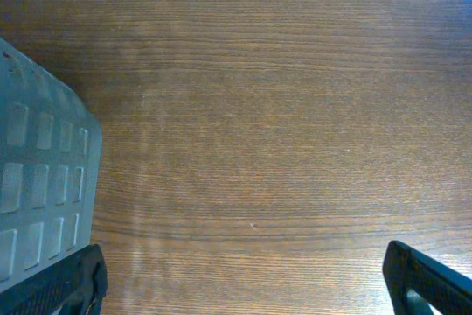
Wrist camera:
The approach-axis offset between the TCP and the grey basket at (34, 136) is 0.09 meters.
To aim the arm at the grey basket at (34, 136), jog it 0.13 meters to the left and 0.01 meters up.
